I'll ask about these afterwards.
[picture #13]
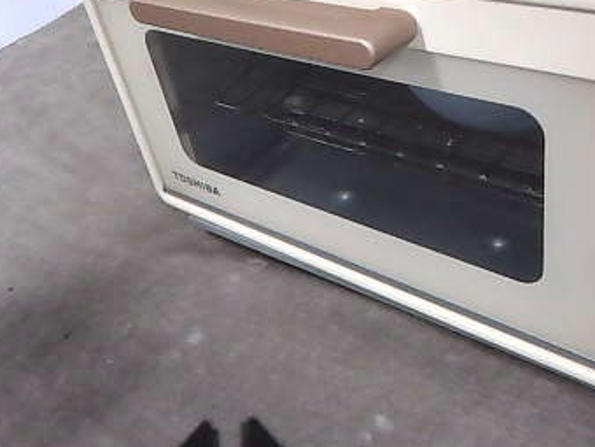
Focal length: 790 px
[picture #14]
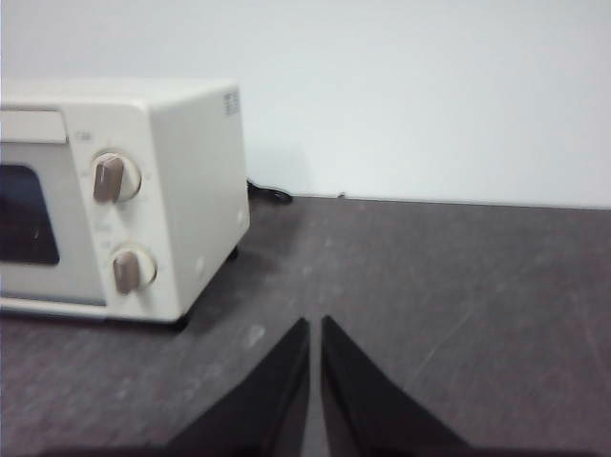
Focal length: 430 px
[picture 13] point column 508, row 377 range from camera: 15.5 inches
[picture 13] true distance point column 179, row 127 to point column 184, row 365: 5.3 inches
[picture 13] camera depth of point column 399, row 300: 16.1 inches
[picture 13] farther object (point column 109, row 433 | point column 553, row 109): point column 109, row 433
